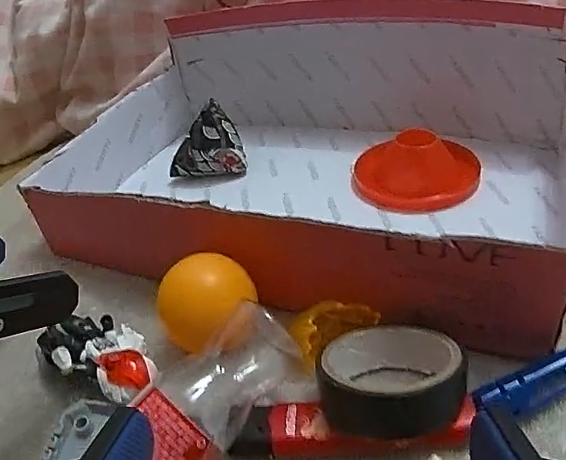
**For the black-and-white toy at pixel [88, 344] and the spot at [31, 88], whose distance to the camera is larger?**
The spot at [31, 88].

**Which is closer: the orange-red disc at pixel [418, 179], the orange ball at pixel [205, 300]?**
The orange ball.

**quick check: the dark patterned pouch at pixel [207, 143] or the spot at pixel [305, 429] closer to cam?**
The spot at pixel [305, 429].

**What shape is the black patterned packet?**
It is shaped like a small pyramid.

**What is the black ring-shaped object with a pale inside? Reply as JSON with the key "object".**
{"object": "roll of tape"}

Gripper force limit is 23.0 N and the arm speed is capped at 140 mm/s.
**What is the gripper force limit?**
The gripper force limit is 23.0 N.

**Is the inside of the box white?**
Yes, the inside of the box is white.

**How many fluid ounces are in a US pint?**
There are 16 fluid ounces in a US pint.

